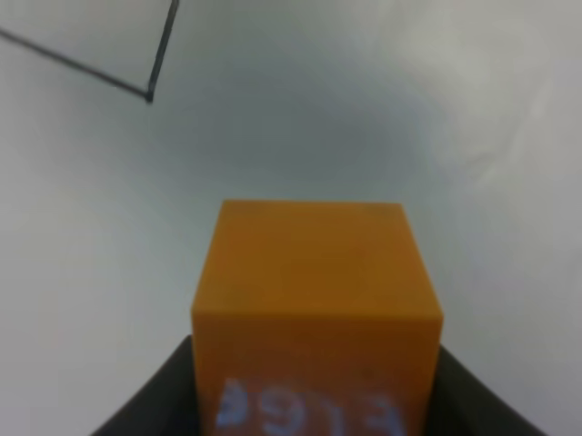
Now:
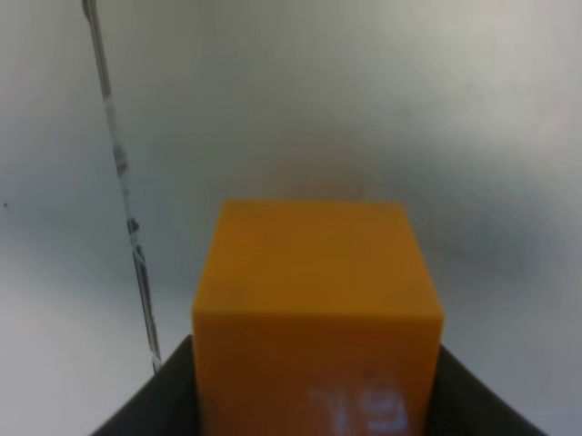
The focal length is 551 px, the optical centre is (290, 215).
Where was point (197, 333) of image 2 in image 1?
on the gripper
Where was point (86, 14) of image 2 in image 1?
out of view
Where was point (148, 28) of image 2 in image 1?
out of view
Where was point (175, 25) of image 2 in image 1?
out of view
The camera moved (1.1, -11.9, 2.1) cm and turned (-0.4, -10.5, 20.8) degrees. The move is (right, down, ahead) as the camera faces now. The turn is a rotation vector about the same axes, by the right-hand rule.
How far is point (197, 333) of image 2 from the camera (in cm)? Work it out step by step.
Same point in image 1: it moves with the camera, so can't triangulate
Depth by eye ≈ 9.1 cm
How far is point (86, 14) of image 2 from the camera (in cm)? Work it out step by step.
Same point in image 1: out of view, so can't triangulate
Depth by eye ≈ 13.5 cm
